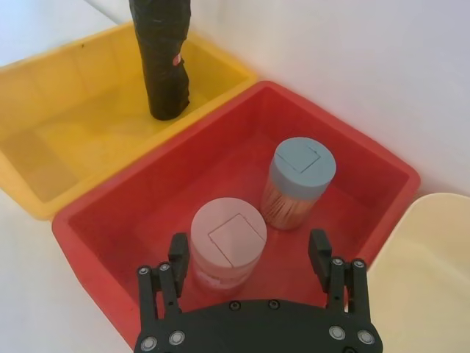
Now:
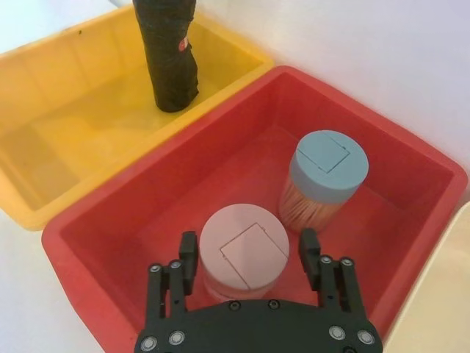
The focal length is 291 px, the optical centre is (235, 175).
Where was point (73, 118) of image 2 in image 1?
[72, 124]
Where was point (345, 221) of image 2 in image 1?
[319, 219]
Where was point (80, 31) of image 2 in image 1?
[82, 45]
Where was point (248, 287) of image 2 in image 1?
[232, 266]
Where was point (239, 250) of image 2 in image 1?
[224, 235]
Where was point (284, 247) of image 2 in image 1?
[262, 233]
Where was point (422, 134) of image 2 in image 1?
[384, 142]
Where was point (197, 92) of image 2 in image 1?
[188, 102]
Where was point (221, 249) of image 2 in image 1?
[209, 234]
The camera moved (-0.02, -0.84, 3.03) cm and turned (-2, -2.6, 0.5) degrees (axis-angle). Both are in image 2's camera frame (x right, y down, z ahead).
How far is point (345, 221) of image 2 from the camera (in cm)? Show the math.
In image 1: (319, 219)
Lens distortion: small
Without the rotation = (319, 219) rotated by (2, 2.6, -0.5) degrees = (333, 208)
Disparity in y = 208 - 221 = -13 px
Pixels from centre = 208 - 175 = 33 px
Depth = (focal length * move down - pixels from centre * move ahead) / disparity = (291 * (-0.84) - 33 * 3.03) / (-13) = (-244.44 - 99.99) / (-13) = -344.43 / (-13) = 26.5 cm
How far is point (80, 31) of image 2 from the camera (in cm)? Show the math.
In image 1: (82, 45)
Lens distortion: small
Without the rotation = (82, 45) rotated by (2, 2.6, -0.5) degrees = (95, 37)
Disparity in x = 95 - 80 = 15 px
Pixels from centre = 95 - 235 = -140 px
Depth = (focal length * move right - pixels from centre * move ahead) / disparity = (291 * (-0.02) - (-140) * 3.03) / 15 = (-5.82 - (-424.2)) / 15 = 418.38 / 15 = 27.9 cm
